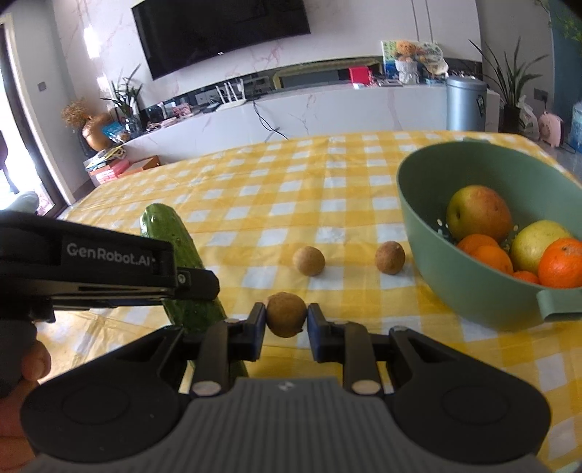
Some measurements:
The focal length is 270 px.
Give me the range from the camera to the green bowl at (436, 254).
It's roughly 0.14 meters from the lens.
The small brown longan at (286, 314) nearer to the lens than point (302, 201)? Answer yes or no.
Yes
How far away does point (391, 92) sit from the point where this was shot?
Approximately 1.34 meters.
For this photo, is point (424, 94) or point (244, 141) closer to the camera?
Point (424, 94) is in front.
Could you work out the distance between point (302, 201) and the green bowl at (436, 254)?
Just about 0.22 meters.
Measure how far point (244, 141) and the small brown longan at (286, 314) are from each other.
Around 1.77 meters, point to point.
How far would I have to move to get from point (424, 94) to point (504, 179) in a straight line?
About 1.48 meters.
